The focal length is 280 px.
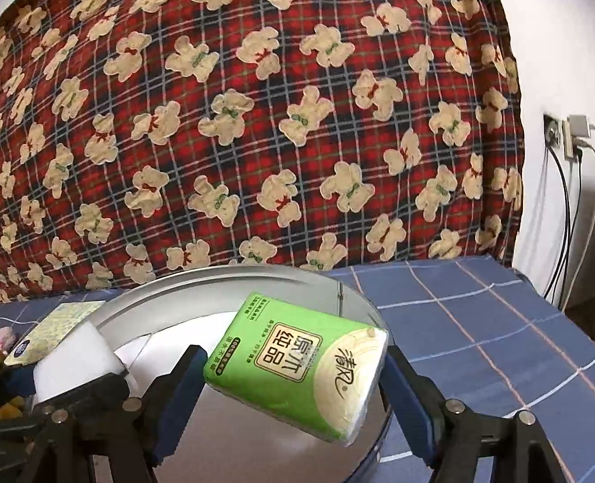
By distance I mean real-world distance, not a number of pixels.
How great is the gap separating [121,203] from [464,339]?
0.47 m

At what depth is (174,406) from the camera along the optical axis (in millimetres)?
72

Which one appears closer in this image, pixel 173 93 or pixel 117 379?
pixel 117 379

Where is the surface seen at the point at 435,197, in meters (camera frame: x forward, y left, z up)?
(0.389, -0.215, 0.075)

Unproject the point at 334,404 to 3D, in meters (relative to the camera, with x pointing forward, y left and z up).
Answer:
(0.084, -0.014, -0.057)

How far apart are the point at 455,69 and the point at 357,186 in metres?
0.27

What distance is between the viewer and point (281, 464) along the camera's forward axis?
0.13 meters

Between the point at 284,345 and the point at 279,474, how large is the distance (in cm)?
9.8

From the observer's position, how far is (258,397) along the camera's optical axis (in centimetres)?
9.0

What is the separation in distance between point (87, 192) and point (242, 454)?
1.311 feet

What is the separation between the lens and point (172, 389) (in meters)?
0.08

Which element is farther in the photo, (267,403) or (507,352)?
(507,352)

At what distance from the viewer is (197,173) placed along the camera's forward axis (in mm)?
349

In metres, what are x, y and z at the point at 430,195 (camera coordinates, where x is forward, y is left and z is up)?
(0.388, -0.204, 0.076)

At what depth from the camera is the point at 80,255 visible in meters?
0.35

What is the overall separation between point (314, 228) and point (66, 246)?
0.41 meters

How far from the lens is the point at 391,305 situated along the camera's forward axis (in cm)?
31.1

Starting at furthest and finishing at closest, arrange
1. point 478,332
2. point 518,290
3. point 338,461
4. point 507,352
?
point 518,290
point 478,332
point 507,352
point 338,461

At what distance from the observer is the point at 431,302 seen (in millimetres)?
306

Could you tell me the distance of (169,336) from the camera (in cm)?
26.6

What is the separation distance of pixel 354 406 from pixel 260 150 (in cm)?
33.4

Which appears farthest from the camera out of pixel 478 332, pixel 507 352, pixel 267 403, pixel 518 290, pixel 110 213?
pixel 110 213

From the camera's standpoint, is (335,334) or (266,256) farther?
(266,256)
